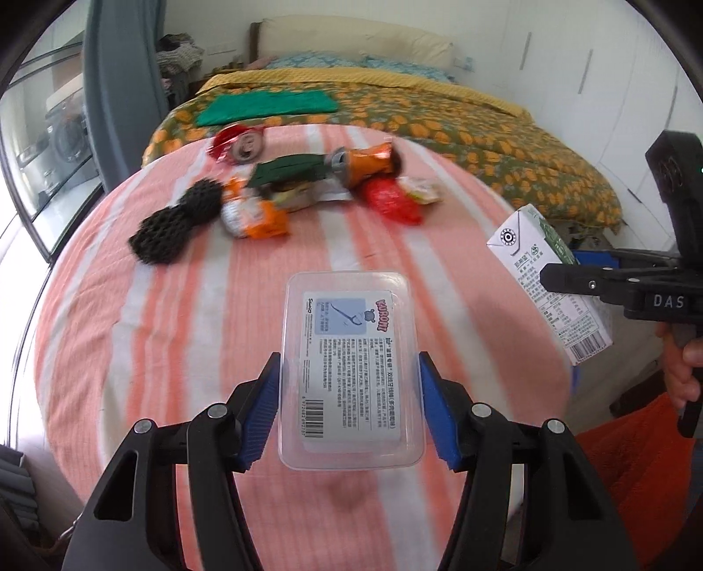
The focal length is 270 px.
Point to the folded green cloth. (268, 106)
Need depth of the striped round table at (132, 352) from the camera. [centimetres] 15.5 centimeters
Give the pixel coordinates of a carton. (534, 274)
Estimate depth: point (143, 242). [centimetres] 18.2 centimeters
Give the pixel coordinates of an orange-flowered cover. (440, 119)
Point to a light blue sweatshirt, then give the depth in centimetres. No light blue sweatshirt in view, so I can't say.
